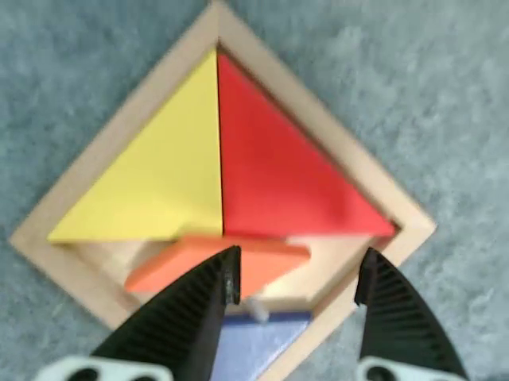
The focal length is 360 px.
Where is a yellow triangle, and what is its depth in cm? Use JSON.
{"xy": [157, 192], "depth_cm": 13.8}
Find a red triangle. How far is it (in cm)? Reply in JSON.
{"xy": [283, 190], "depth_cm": 14.0}
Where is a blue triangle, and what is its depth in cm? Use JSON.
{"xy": [251, 344], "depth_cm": 14.8}
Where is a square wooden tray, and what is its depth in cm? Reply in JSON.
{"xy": [91, 271], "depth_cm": 14.5}
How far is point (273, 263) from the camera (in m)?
0.141
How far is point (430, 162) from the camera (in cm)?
15.0
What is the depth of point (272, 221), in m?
0.141
